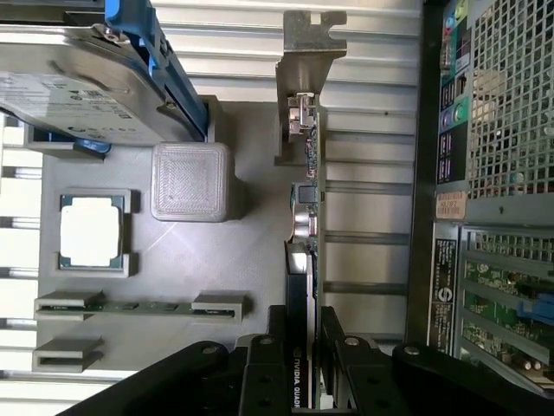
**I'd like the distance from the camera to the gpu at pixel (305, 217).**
About 158mm

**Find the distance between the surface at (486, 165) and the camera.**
About 181mm

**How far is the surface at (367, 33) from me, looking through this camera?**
About 262mm

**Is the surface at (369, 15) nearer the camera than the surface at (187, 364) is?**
No

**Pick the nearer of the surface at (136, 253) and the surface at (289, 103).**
The surface at (289, 103)

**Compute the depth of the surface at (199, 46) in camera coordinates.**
About 262mm

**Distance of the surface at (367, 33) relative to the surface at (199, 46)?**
About 130mm

